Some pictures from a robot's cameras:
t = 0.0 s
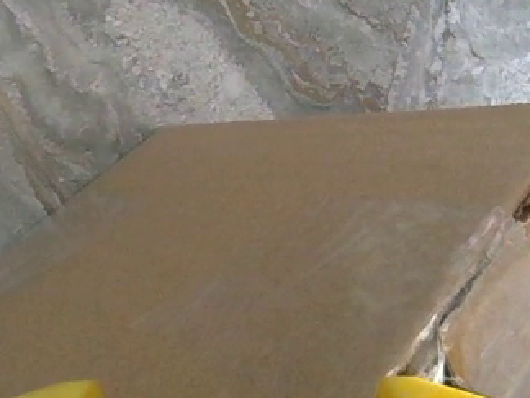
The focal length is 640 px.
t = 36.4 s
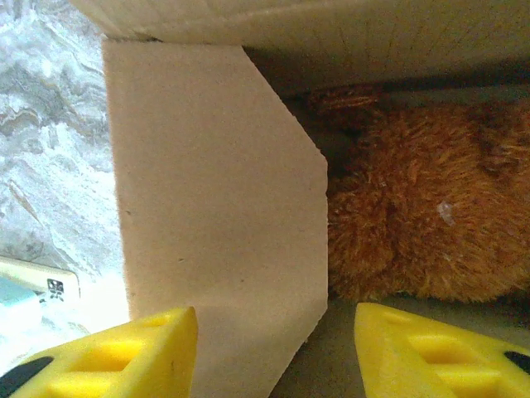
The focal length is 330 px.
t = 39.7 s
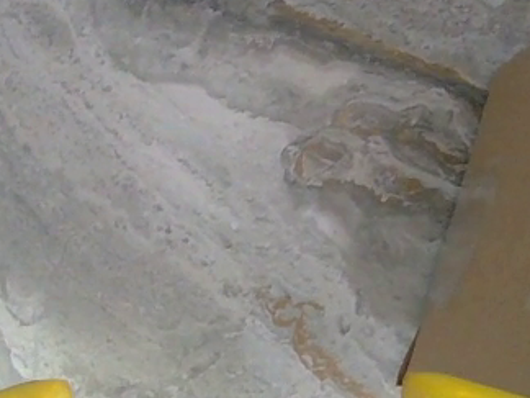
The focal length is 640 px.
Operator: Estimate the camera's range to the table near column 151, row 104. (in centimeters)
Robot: 26.8 centimeters.
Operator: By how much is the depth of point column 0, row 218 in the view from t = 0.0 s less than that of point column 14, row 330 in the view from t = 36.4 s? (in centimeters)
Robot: 7.1 centimeters.
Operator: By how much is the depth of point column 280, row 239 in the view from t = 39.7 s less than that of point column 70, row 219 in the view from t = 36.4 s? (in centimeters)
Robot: 5.7 centimeters.
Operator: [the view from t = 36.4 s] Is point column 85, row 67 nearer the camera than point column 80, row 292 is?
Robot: Yes.
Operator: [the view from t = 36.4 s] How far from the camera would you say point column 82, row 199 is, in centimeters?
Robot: 31.2 centimeters.
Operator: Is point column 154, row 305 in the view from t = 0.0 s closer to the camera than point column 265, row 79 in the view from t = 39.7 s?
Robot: Yes.
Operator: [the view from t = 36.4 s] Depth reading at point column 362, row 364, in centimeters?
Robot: 8.6 centimeters.
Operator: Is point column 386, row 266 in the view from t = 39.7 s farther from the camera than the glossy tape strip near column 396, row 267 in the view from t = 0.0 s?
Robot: Yes.
